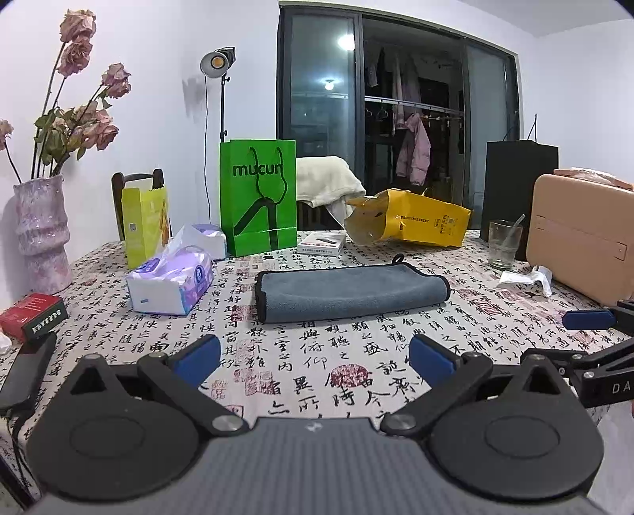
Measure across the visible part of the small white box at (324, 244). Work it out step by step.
Real size ≈ 11.2 cm
Endpoints: (298, 244), (344, 244)
Apparent size = 344 - 298 = 46 px
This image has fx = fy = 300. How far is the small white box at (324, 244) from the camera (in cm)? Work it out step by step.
Depth = focal length * real size / apparent size = 300 * 11.2 / 46 = 73.0 cm
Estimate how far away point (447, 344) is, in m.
0.339
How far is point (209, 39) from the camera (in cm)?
163.1
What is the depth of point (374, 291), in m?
0.433
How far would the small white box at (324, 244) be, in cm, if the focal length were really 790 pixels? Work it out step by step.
Depth = focal length * real size / apparent size = 790 * 11.2 / 46 = 192.3 cm
